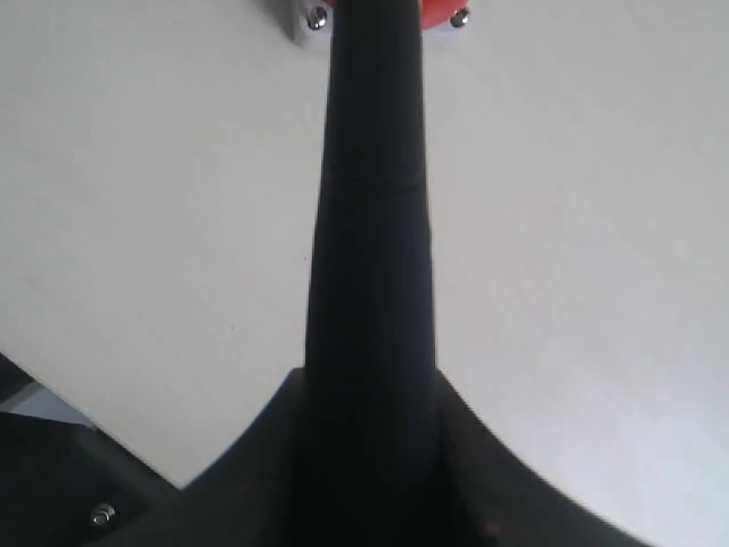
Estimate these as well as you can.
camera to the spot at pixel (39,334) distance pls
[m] Roughly 0.256 metres from the viewpoint.
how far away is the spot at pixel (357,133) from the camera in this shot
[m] It's about 0.097 metres away.
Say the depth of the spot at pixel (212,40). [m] Looks like 0.270 metres.
